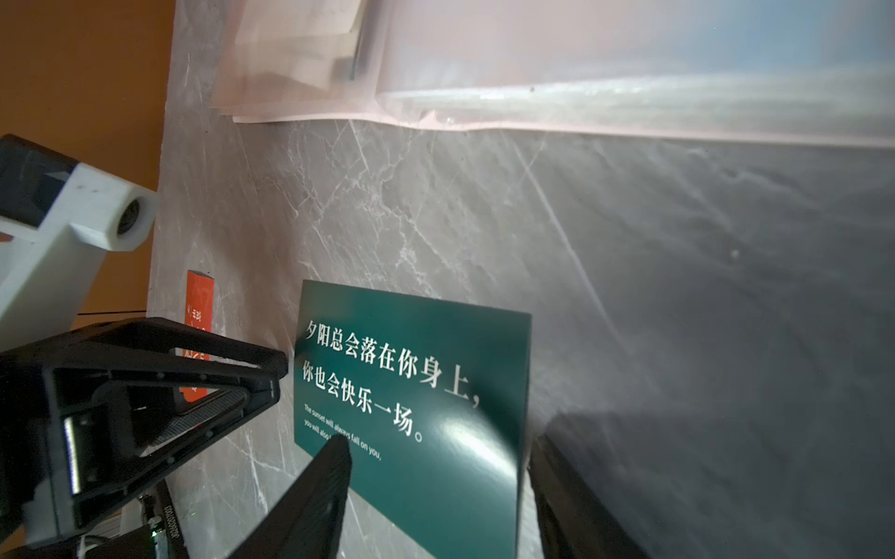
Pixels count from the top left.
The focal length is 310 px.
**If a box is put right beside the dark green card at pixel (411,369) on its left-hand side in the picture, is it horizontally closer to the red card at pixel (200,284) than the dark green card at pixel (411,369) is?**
Yes

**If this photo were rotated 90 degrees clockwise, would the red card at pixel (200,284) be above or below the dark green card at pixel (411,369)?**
Above

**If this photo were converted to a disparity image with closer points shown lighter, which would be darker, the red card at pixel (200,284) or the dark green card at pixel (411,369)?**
The red card

